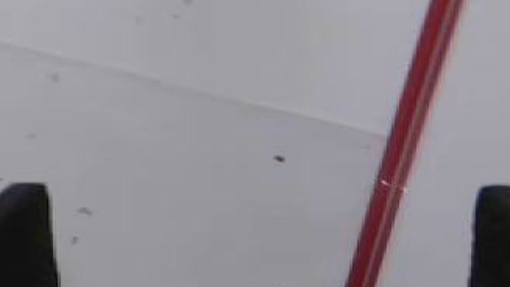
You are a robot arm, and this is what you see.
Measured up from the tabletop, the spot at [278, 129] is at 0.000 meters.
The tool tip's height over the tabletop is 0.137 meters.
